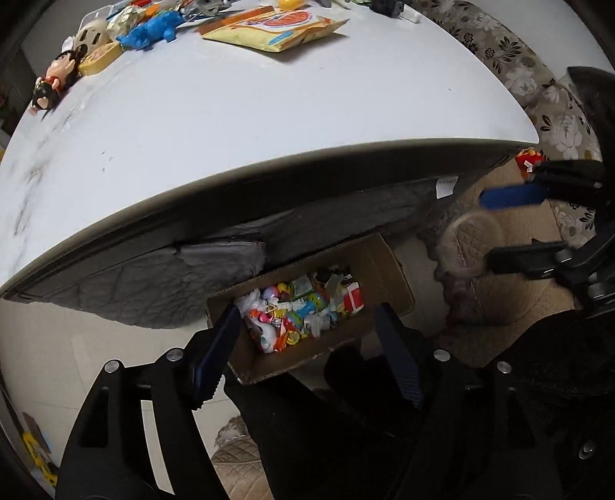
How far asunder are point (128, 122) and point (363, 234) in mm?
431

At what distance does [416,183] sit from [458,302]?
768 millimetres

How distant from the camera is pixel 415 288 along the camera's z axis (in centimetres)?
88.3

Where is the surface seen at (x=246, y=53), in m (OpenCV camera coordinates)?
(-0.049, -0.153, 0.132)

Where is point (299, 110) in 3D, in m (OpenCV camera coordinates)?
(-0.006, -0.079, 0.119)

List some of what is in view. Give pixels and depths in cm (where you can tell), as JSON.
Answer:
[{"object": "floral chair cushion", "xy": [538, 84]}, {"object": "doll", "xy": [53, 80]}, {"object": "blue toy dinosaur", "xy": [150, 30]}, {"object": "yellow snack bag", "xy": [277, 27]}, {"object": "blurred roll", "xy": [472, 242], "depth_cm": 65.9}, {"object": "white table", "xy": [230, 134], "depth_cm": 10.9}]

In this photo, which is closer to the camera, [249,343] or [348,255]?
[249,343]

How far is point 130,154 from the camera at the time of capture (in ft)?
0.33

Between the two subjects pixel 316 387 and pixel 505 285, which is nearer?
pixel 505 285

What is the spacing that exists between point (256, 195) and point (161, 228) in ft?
0.21

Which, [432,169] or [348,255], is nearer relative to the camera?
[432,169]

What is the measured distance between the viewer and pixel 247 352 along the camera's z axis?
21.52 inches

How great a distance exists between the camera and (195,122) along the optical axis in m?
0.11

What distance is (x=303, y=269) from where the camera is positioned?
67.4 centimetres

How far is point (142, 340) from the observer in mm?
663

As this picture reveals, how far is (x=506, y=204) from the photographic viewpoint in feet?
0.41

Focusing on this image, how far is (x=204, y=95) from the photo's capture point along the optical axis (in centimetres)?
11.5

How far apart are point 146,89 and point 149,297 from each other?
0.28m
